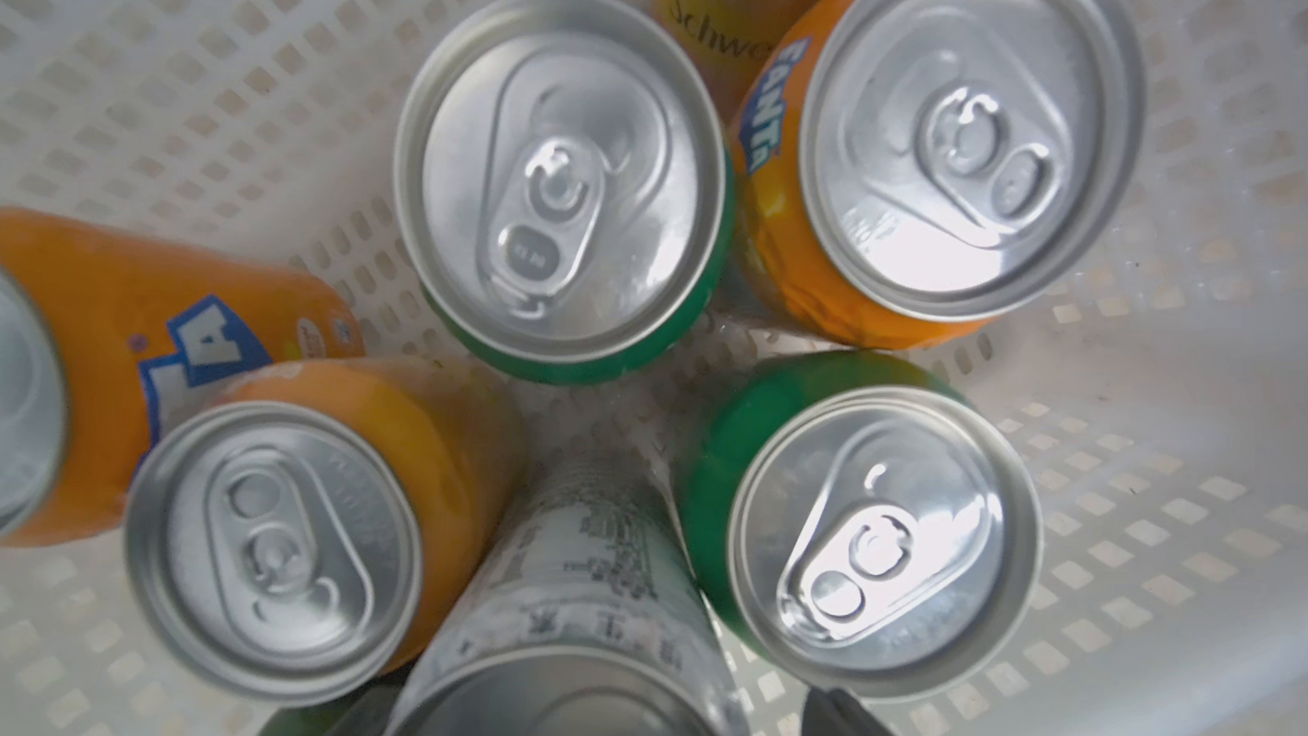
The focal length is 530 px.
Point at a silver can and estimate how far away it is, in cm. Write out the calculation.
Location: (273, 551)
Edges: (126, 515), (421, 587)
Span in pixels = √((421 - 126)² + (587 - 515)²) = 304 px
True span ≈ 5.3 cm
Distance = focal length · true span / span in pixels = 530 · 5.3 / 304 = 9.2 cm
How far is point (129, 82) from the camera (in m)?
0.131
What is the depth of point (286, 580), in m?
0.096
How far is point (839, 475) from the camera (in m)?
0.090
